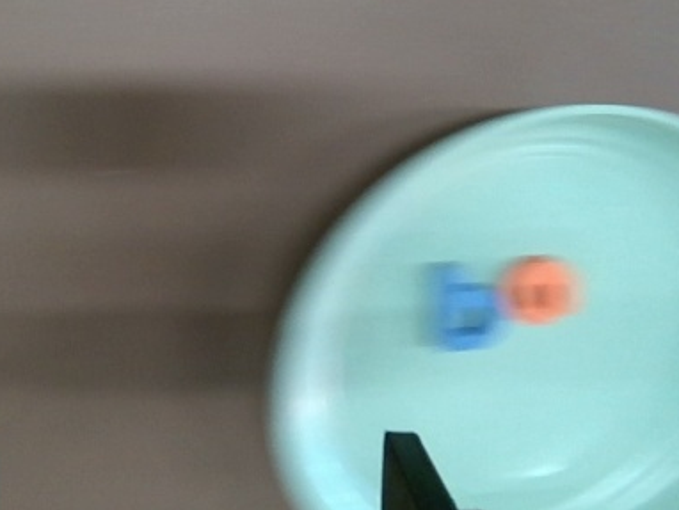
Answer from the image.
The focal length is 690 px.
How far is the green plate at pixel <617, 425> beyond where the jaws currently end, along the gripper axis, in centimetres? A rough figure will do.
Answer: 10 cm.
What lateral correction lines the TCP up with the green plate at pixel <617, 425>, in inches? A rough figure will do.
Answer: 6 in right.
